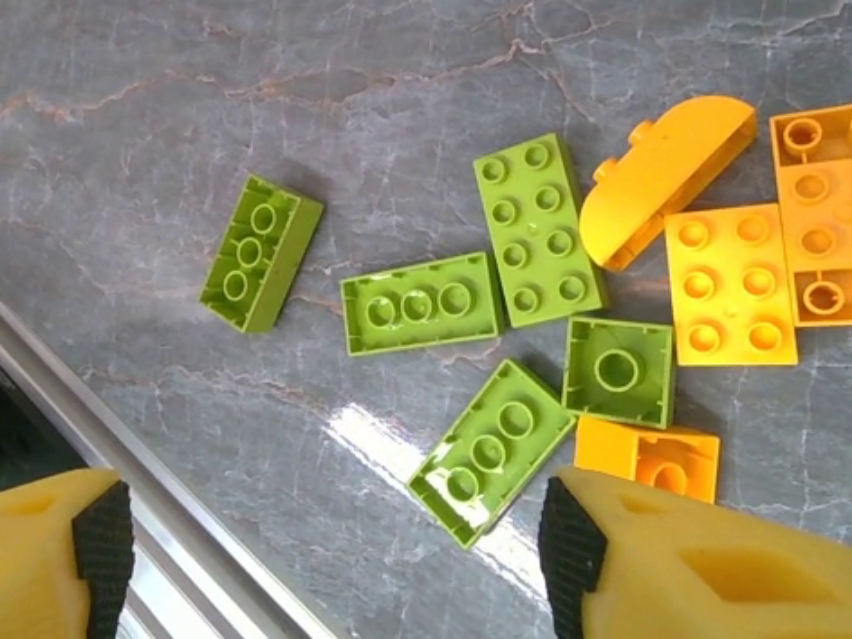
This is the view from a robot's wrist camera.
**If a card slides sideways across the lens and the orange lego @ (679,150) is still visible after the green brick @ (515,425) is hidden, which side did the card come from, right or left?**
left

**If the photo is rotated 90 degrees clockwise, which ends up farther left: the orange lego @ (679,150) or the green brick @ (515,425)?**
the green brick

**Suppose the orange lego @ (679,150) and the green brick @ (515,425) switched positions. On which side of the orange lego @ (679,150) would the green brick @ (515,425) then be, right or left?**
right

